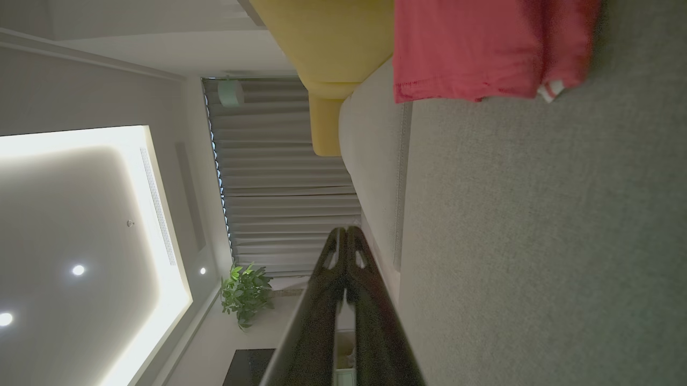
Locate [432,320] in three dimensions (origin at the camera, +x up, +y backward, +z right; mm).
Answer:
(-114, -281, 94)

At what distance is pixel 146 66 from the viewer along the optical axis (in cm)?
249.6

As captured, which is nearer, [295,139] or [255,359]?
[255,359]

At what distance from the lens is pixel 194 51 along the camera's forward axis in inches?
77.91

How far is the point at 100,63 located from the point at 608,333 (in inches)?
119.28

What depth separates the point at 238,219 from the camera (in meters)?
3.98

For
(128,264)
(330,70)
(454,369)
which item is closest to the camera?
(454,369)

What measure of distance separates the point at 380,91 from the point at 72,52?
2.39 metres

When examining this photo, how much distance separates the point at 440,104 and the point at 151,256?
354.8cm

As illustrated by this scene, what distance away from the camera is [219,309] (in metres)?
3.67

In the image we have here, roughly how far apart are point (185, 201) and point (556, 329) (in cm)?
397.3

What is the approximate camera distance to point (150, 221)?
292.2 cm

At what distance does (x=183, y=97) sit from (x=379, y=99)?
11.931ft

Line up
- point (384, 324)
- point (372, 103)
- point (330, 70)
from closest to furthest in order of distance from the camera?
point (384, 324) → point (372, 103) → point (330, 70)

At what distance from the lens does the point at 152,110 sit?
9.119ft

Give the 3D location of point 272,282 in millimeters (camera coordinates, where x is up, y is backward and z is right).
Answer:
(-1093, -4224, -1149)

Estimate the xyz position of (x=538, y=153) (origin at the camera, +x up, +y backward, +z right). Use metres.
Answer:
(0.033, -0.139, 0.104)

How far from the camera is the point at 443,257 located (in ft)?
0.82

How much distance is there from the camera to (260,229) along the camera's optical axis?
159.48 inches

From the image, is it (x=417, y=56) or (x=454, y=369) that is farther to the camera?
(x=454, y=369)

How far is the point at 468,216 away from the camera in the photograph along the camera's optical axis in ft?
0.67

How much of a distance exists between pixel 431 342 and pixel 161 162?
3517 mm

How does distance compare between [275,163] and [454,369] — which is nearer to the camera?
[454,369]
